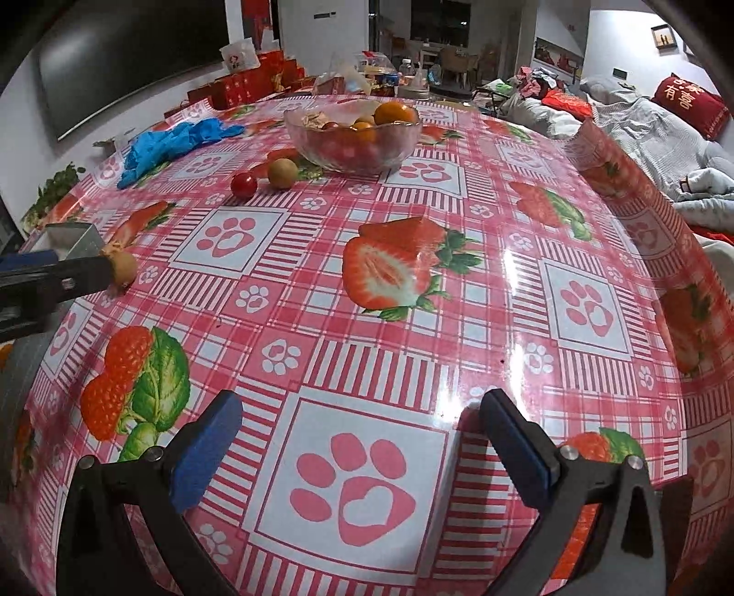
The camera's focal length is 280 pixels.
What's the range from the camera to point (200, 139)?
30.7 centimeters
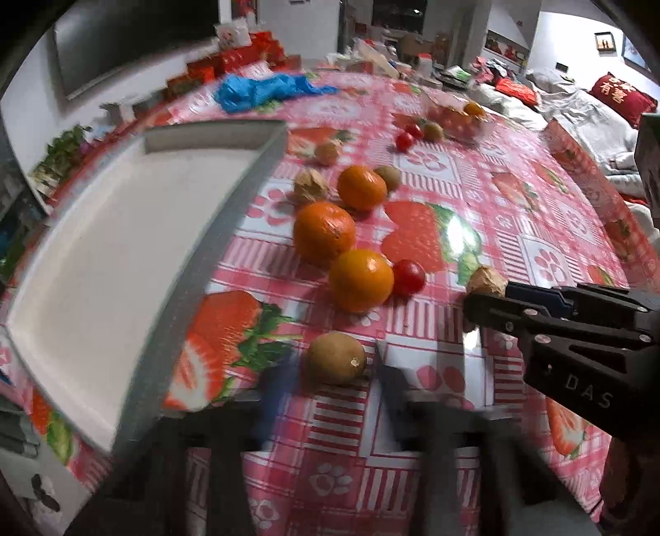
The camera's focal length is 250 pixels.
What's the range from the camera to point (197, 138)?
23.2 centimeters
